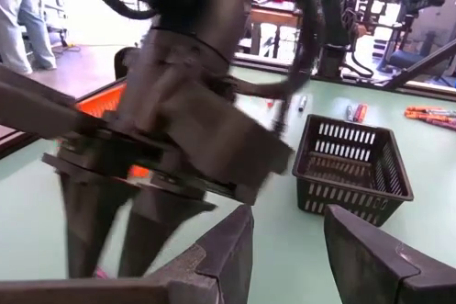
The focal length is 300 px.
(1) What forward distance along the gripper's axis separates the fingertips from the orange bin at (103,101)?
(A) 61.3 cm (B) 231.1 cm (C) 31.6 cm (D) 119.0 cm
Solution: (C)
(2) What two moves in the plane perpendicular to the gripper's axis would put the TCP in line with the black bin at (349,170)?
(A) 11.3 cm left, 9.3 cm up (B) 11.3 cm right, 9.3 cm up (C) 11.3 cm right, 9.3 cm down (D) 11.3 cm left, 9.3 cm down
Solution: (C)
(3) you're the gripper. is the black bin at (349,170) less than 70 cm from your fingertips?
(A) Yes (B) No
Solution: (A)
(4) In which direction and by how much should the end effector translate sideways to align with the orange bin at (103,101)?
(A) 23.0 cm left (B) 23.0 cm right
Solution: (A)
